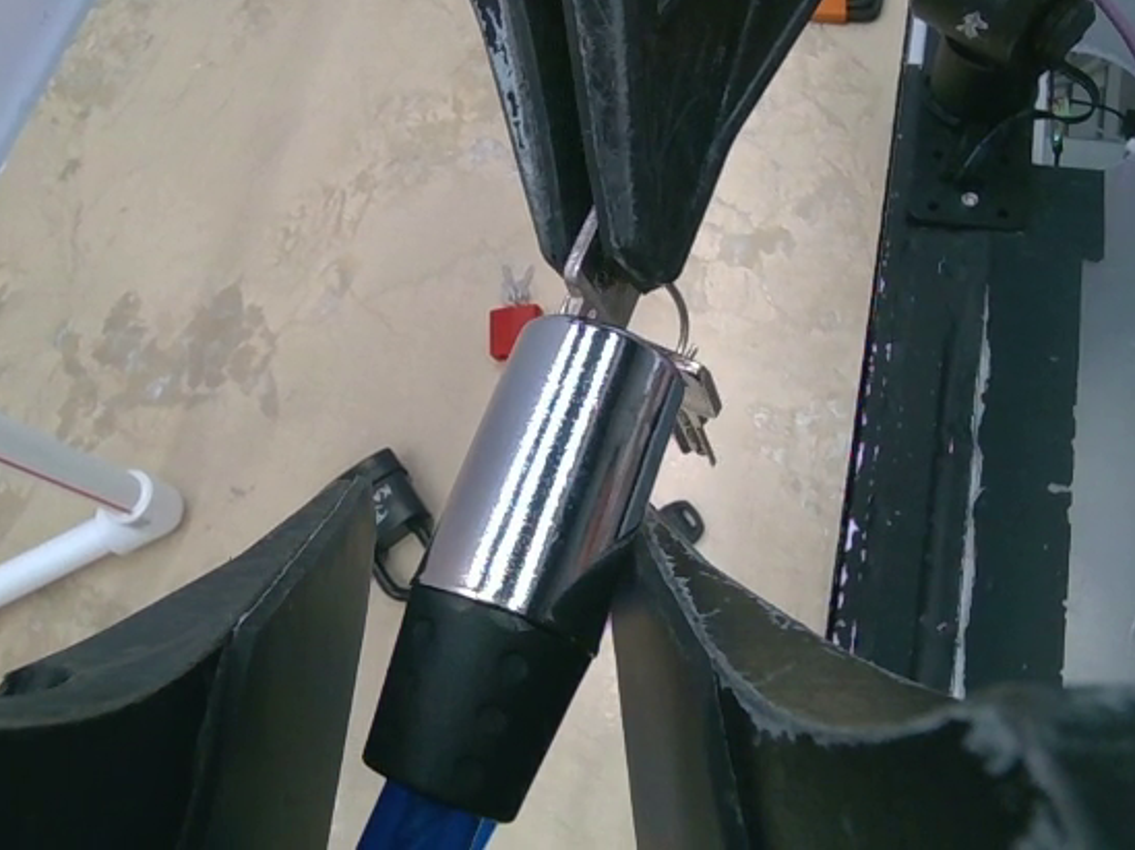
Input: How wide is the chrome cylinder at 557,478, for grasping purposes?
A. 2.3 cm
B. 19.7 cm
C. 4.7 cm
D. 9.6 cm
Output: A
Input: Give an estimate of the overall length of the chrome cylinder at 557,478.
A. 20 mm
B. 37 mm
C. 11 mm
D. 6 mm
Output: B
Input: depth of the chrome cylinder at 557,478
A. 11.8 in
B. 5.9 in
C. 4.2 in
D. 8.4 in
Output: C
